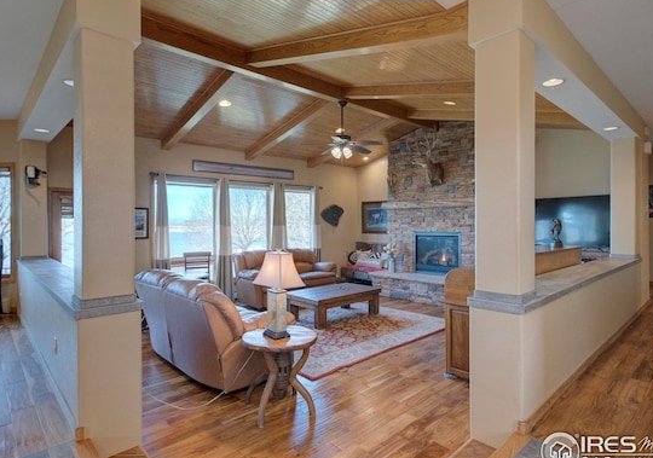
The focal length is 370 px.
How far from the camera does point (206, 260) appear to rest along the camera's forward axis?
7.16m

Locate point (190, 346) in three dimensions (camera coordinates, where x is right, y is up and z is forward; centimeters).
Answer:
(-122, -105, 325)

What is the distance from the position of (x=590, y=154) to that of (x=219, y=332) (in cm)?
711

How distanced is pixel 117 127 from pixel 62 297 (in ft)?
3.73

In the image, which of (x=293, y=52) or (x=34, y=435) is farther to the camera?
(x=293, y=52)

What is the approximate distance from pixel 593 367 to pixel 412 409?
5.34 feet

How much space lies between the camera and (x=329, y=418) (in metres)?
2.80

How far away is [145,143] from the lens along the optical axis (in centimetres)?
647

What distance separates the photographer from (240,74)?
15.4 feet

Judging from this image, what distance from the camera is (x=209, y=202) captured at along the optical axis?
7411 mm

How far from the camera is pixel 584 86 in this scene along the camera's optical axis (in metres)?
3.23

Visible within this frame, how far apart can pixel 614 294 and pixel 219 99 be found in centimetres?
530

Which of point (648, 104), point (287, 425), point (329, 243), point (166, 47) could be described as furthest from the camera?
point (329, 243)

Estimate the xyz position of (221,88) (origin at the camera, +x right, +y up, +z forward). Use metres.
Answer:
(-1.40, 1.86, 4.91)

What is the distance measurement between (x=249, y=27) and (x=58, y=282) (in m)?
2.91

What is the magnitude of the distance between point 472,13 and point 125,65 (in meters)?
2.12

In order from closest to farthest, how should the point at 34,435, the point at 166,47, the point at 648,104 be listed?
the point at 34,435 → the point at 166,47 → the point at 648,104

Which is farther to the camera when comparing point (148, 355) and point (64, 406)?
point (148, 355)

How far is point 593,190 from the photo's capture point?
6.88 metres

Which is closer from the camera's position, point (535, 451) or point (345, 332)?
point (535, 451)

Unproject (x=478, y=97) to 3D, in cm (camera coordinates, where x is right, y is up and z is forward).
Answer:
(93, 81, 240)

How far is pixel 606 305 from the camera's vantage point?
383 centimetres

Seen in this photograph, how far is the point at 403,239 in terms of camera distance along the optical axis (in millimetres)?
8251
